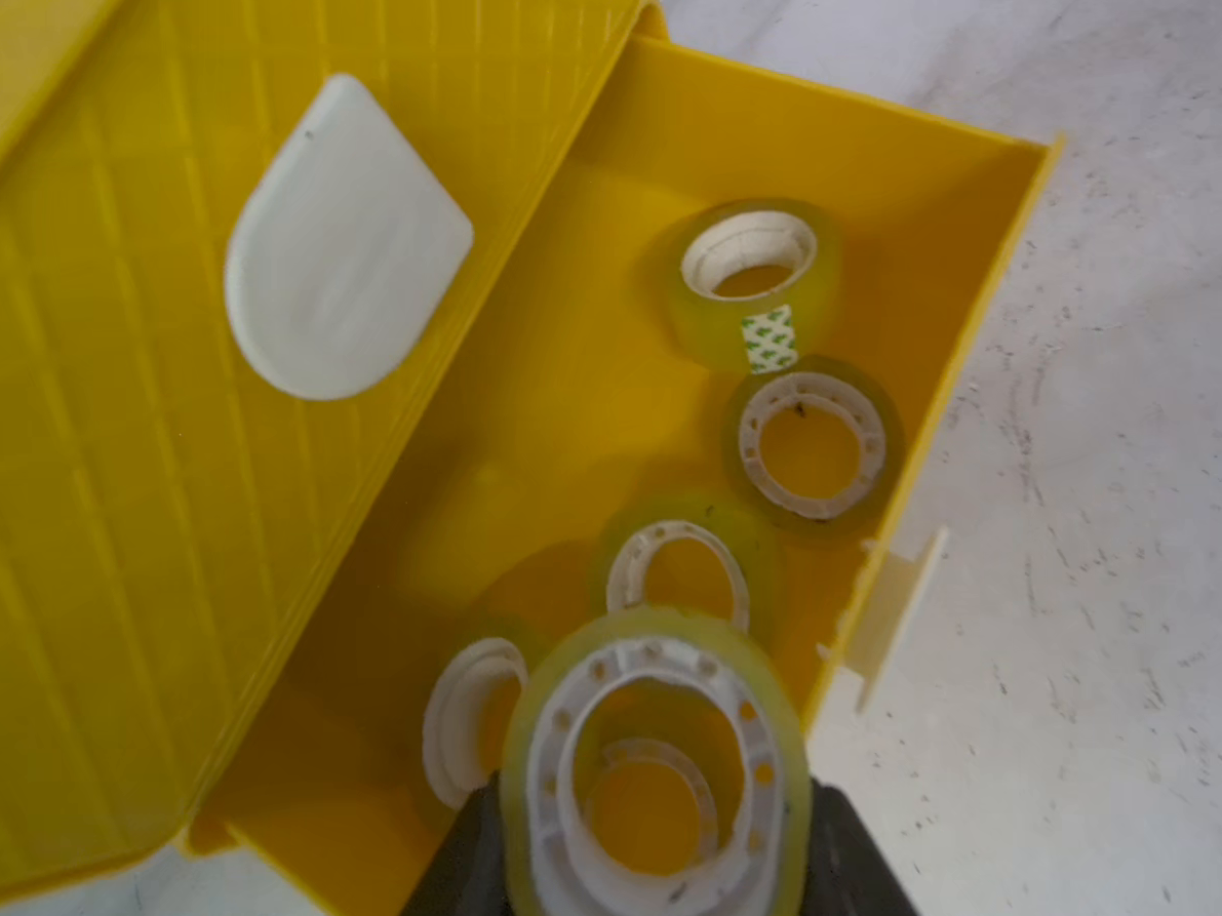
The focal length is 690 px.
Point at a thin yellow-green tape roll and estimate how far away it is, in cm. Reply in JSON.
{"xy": [701, 519], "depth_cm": 15.9}
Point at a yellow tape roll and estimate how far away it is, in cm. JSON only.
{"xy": [749, 327], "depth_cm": 17.1}
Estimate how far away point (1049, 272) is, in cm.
27.3
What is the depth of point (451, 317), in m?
0.137
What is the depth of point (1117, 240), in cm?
27.1
